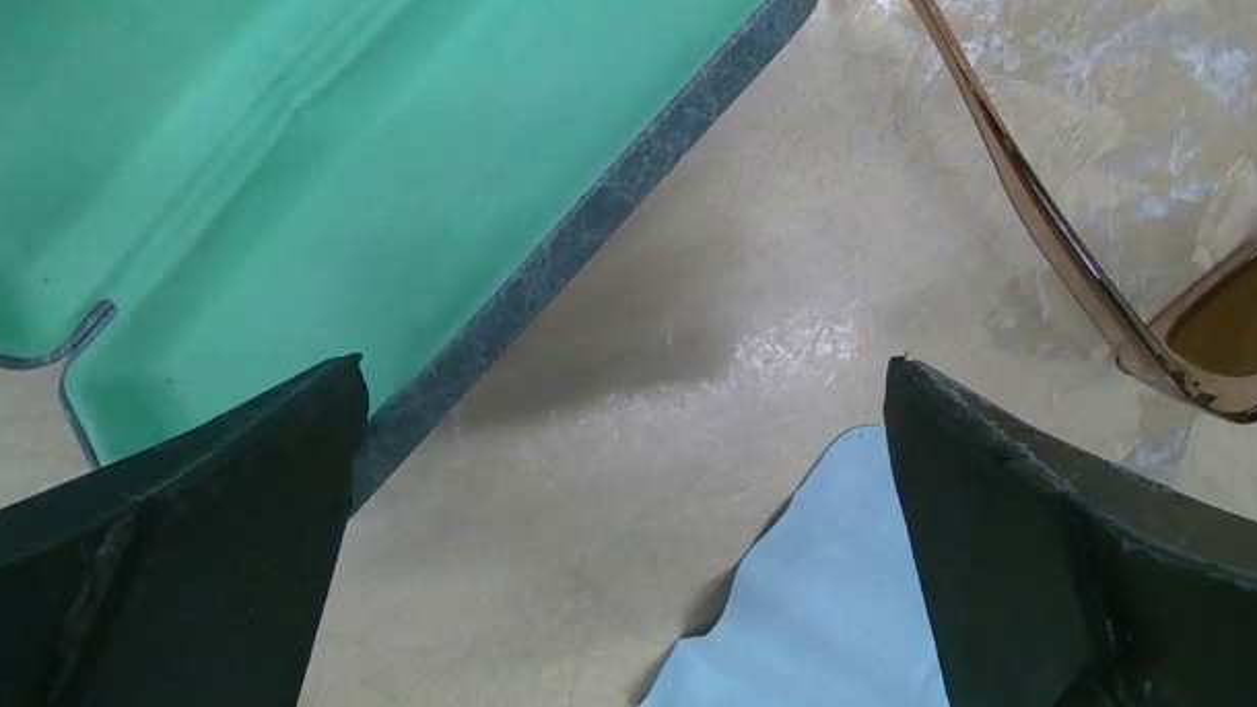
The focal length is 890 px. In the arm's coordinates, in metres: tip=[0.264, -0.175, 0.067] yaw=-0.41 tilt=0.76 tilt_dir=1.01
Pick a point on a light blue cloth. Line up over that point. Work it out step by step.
Light blue cloth: at (819, 650)
Where the gripper would land: (597, 319)
Offset right in the picture ≈ 0.057 m
Offset up in the picture ≈ -0.088 m
Picture right, in the arm's axes = (cos(yaw), sin(yaw)) = (cos(-0.41), sin(-0.41)) = (0.917, -0.399)
Picture up, in the arm's axes = (-sin(yaw), cos(yaw)) = (0.399, 0.917)
Move = offset right × picture right + offset up × picture up = 0.057 × (0.917, -0.399) + (-0.088) × (0.399, 0.917) = (0.017, -0.103) m
Goal = tip + move = (0.264, -0.175) + (0.017, -0.103) = (0.281, -0.278) m
Length of the move = √(0.017² + (-0.103)²) = 0.104 m
Lined up already (within 0.02 m)? 0.104 ≥ 0.02, so no
